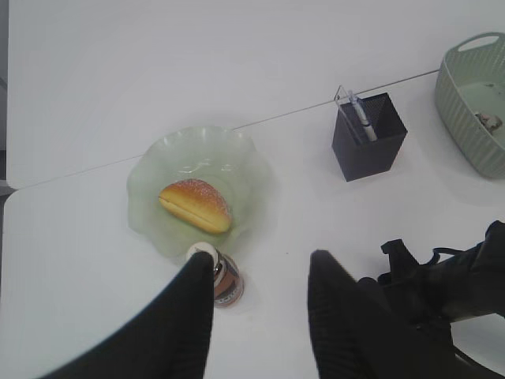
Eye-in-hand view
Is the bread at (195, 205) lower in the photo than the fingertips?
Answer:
No.
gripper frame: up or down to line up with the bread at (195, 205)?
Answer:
down
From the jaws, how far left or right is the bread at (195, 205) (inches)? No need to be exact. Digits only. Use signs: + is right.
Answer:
-3
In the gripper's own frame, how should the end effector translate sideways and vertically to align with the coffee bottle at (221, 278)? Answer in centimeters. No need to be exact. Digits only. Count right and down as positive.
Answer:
-4, 19
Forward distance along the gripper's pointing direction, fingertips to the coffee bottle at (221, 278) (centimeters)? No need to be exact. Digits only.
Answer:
27
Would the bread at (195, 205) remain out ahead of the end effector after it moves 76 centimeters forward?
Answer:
No.
